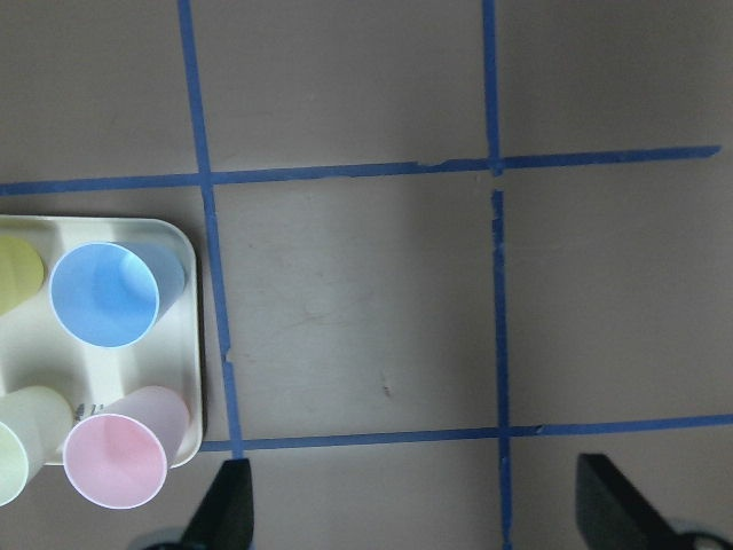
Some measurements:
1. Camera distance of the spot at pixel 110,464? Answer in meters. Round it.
Roughly 0.43 m.
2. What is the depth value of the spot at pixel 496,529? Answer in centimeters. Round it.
The camera is 50 cm from the spot at pixel 496,529.
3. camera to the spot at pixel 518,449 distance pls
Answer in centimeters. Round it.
48 cm, roughly.
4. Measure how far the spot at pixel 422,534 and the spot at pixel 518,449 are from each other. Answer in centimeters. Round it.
About 12 cm, straight-line.
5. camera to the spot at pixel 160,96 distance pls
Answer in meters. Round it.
It's roughly 0.43 m from the lens.
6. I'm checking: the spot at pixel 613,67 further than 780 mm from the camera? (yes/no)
no
